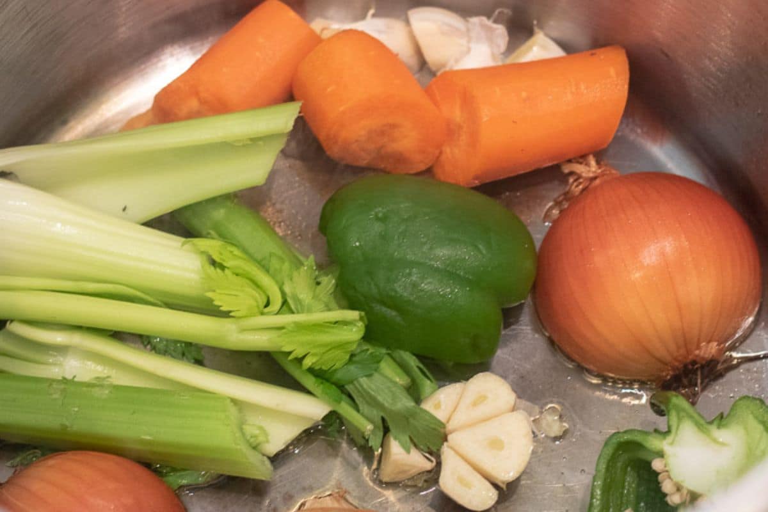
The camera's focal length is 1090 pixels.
- What's the actual width across the onion at (648, 277)?
(A) 7.9 centimetres (B) 23.4 centimetres (C) 4.6 centimetres (D) 13.6 centimetres
- (A)
- What's farther from the viewpoint: the garlic clove at (381, 33) or the onion at (648, 277)?
(A) the onion (B) the garlic clove
- (B)
- Measured side to side, is the carrot at (527, 114) larger than 2 centimetres?
(A) Yes (B) No
- (A)
- Estimate how far the onion at (648, 277) lies from the carrot at (527, 114) in the physical scene.
(A) 7.9 centimetres (B) 14.1 centimetres (C) 4.4 centimetres
- (A)
- How far away does the carrot at (527, 114) sit from the point where this was shot?
(A) 9.7 centimetres (B) 19.9 centimetres (C) 40.9 centimetres (D) 84.1 centimetres
- (C)
- Along whichever side is longest, how long is the garlic clove at (381, 33)?
(A) 4.6 centimetres (B) 9.8 centimetres
- (A)
